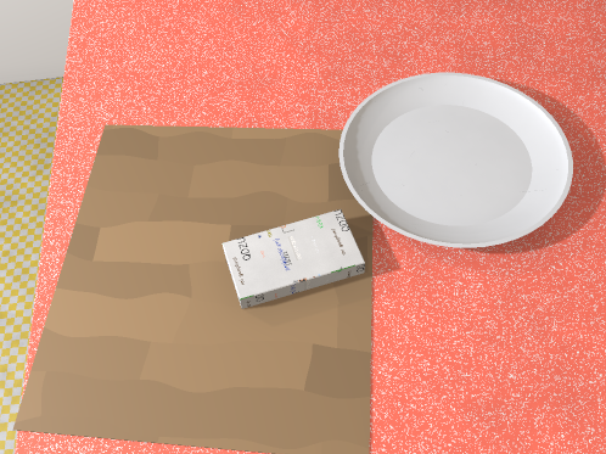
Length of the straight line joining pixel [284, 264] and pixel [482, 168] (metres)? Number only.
0.23
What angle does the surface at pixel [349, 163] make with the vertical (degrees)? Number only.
59
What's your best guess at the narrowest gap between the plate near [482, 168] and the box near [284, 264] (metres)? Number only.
0.02
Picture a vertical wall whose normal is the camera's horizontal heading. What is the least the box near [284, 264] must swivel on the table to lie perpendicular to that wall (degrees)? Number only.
74
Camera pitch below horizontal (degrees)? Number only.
56
